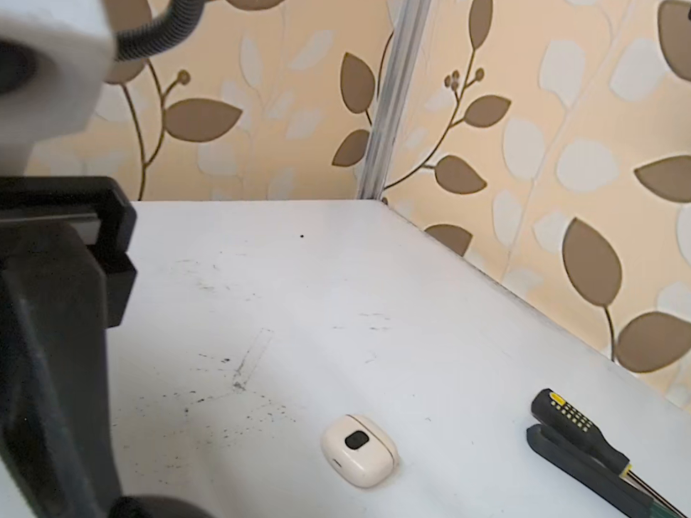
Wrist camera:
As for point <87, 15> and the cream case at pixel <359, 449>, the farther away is the cream case at pixel <359, 449>.
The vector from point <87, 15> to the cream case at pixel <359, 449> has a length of 29.8cm.
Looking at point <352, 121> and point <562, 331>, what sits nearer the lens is point <562, 331>.
